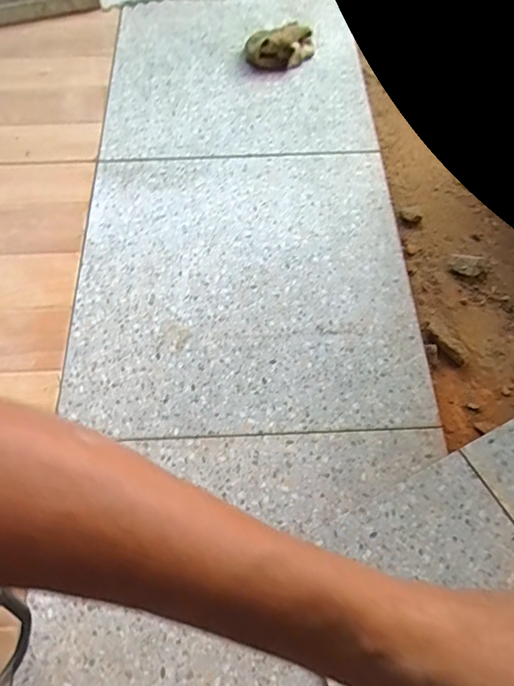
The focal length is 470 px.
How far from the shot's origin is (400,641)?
7.24 inches

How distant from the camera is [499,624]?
0.190m

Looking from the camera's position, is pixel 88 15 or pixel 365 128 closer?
pixel 365 128

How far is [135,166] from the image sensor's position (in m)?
0.812

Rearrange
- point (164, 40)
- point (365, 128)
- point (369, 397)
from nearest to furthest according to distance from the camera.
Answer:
point (369, 397) → point (365, 128) → point (164, 40)

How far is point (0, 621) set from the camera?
500 millimetres

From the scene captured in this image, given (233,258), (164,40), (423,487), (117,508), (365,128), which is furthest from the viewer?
(164,40)

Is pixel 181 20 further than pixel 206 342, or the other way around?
pixel 181 20

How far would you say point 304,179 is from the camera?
79.3 centimetres

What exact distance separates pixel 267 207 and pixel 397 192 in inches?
9.32

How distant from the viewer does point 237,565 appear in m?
0.191

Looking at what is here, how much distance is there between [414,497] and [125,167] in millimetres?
691

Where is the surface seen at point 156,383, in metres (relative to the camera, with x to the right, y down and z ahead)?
(-0.133, 0.054, 0.619)

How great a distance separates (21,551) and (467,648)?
178 mm

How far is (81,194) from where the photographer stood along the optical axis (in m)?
0.765

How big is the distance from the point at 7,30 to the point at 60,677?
1243mm

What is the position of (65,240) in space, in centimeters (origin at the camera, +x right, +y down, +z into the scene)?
(-30.0, -16.2, 73.1)

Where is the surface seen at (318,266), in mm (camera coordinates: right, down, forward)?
(93, -116, 708)

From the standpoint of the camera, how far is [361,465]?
0.569m

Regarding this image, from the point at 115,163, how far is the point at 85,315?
31.2 centimetres

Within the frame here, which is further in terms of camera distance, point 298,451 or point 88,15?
point 88,15

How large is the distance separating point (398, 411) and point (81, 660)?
452 mm

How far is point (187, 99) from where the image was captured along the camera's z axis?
901mm
